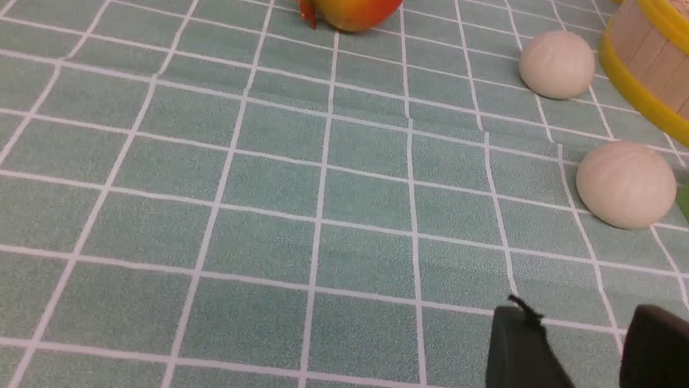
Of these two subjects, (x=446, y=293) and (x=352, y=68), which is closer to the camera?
(x=446, y=293)

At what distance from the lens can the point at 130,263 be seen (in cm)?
22.2

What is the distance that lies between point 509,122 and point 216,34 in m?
0.189

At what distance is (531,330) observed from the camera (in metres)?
0.100

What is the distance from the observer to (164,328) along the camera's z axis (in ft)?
0.676

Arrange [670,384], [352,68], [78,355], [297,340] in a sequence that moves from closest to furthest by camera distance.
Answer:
[670,384]
[78,355]
[297,340]
[352,68]

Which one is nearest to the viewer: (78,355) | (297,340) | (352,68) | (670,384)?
(670,384)

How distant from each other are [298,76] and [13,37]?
0.495 ft

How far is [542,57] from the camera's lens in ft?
1.217

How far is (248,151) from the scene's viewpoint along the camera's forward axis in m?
0.281

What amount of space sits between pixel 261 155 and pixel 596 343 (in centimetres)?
17.9

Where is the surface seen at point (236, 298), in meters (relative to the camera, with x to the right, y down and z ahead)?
(-0.043, 0.041, 0.221)

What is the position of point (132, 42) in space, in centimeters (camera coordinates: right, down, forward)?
(-12.0, -8.5, 32.2)

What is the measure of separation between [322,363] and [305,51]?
0.213 m

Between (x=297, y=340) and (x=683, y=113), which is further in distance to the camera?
(x=683, y=113)

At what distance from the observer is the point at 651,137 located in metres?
0.375

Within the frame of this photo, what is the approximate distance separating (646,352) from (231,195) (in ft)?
0.632

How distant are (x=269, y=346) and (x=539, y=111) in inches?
9.76

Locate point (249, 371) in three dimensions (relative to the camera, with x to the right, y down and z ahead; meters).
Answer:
(-0.034, 0.064, 0.201)

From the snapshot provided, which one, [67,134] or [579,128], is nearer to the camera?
[67,134]

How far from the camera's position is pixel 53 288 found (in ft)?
0.681

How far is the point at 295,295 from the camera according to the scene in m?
0.227

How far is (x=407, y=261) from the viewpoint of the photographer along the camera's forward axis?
0.253 metres
